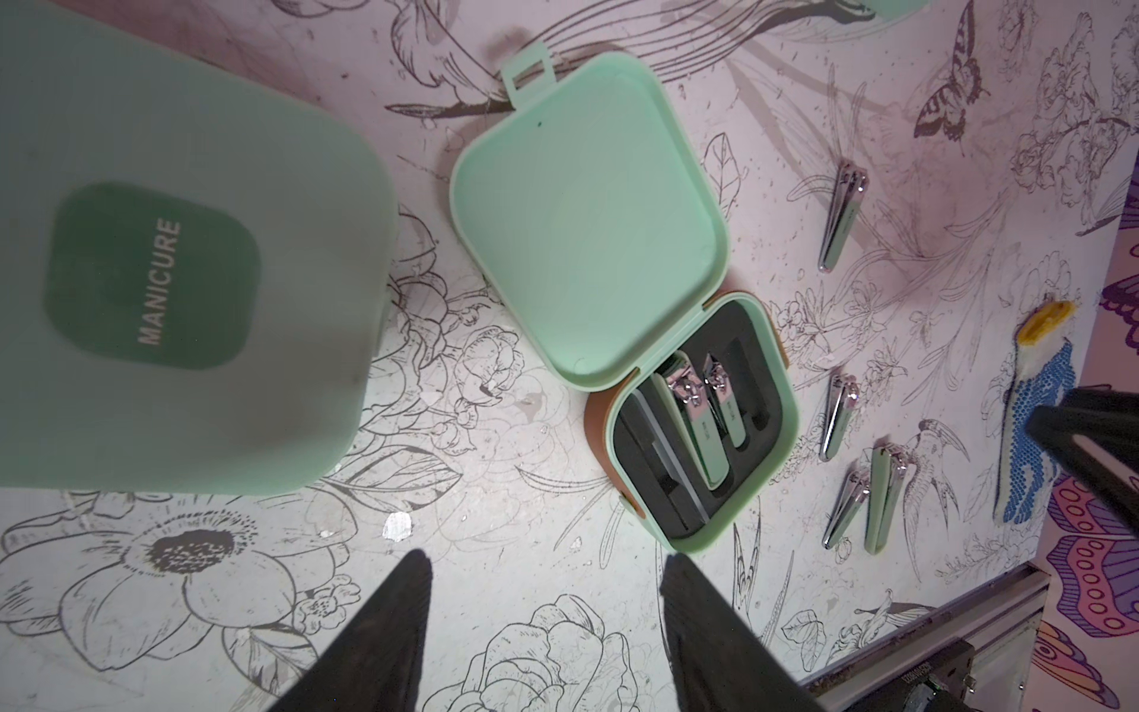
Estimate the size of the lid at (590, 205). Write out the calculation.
Actual span ≈ 12.7 cm
Edge pixels: (502, 74), (675, 330)
Span in pixels = √((675 − 502)² + (330 − 74)²) = 309 px
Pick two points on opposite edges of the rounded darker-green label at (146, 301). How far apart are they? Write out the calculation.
Actual span ≈ 4.0 cm
Edge pixels: (135, 360), (167, 195)
Span in pixels = √((167 − 135)² + (360 − 195)²) = 168 px
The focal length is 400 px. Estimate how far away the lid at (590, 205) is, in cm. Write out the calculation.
Distance from the camera = focal length × actual span ÷ span in pixels = 400 × 12.7 ÷ 309 = 16.4 cm
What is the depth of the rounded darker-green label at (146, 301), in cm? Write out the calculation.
Distance from the camera = focal length × actual span ÷ span in pixels = 400 × 4.0 ÷ 168 = 9.5 cm
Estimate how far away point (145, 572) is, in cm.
13.3
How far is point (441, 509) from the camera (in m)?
0.170
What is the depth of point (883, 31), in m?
0.230
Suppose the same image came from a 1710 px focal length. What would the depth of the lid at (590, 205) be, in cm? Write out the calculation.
Distance from the camera = focal length × actual span ÷ span in pixels = 1710 × 12.7 ÷ 309 = 70.3 cm
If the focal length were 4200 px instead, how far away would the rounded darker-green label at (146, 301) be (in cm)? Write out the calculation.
Distance from the camera = focal length × actual span ÷ span in pixels = 4200 × 4.0 ÷ 168 = 100.0 cm
